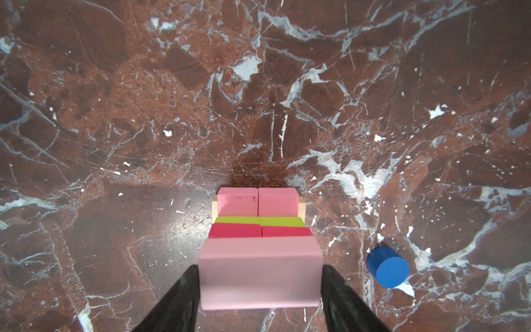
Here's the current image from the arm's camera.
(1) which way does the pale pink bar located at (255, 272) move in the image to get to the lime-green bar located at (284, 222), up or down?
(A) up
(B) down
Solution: (A)
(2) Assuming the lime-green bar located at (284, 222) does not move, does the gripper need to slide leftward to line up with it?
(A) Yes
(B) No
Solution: (B)
